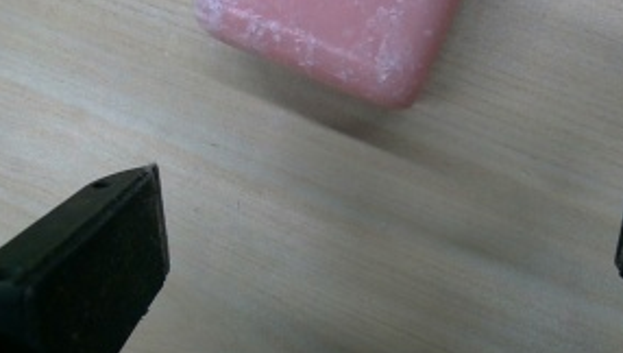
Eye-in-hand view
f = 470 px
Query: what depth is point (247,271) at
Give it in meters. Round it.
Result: 0.14 meters
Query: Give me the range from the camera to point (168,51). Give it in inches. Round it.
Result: 5 inches
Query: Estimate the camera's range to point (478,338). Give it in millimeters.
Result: 129 millimeters
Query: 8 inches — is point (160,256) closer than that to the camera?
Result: yes
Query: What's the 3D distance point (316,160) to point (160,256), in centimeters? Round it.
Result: 5 centimeters
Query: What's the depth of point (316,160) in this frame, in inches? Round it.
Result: 5 inches
